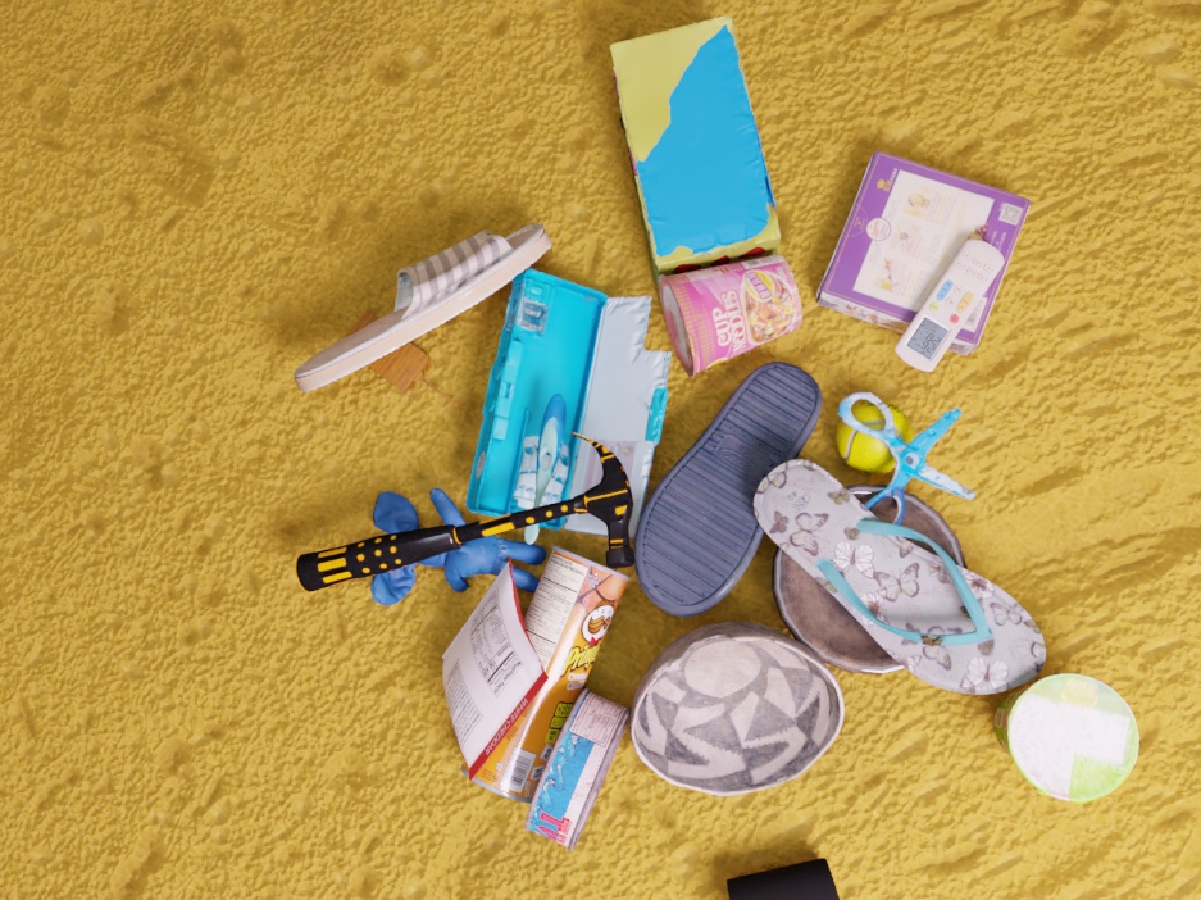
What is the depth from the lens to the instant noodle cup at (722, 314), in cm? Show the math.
Edge pixels: (667, 327), (798, 291)
Actual span across the line of sight ≈ 12.3 cm
Span in pixels = √((798 − 667)² + (327 − 291)²) = 136 px
Focal length ≈ 1180 px
Distance = focal length × actual span / span in pixels = 1180 × 12.3 / 136 = 106.7 cm
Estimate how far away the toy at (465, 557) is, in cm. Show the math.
Edge pixels: (379, 574), (542, 563)
Actual span across the line of sight ≈ 15.1 cm
Span in pixels = √((542 − 379)² + (574 − 563)²) = 163 px
Distance = focal length × actual span / span in pixels = 1180 × 15.1 / 163 = 109.3 cm
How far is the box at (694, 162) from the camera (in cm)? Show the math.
Edge pixels: (670, 28), (720, 261)
Actual span across the line of sight ≈ 22.0 cm
Span in pixels = √((720 − 670)² + (261 − 28)²) = 238 px
Distance = focal length × actual span / span in pixels = 1180 × 22.0 / 238 = 109.1 cm
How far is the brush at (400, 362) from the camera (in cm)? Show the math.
Edge pixels: (354, 326), (441, 392)
Actual span across the line of sight ≈ 10.6 cm
Span in pixels = √((441 − 354)² + (392 − 326)²) = 109 px
Distance = focal length × actual span / span in pixels = 1180 × 10.6 / 109 = 114.8 cm
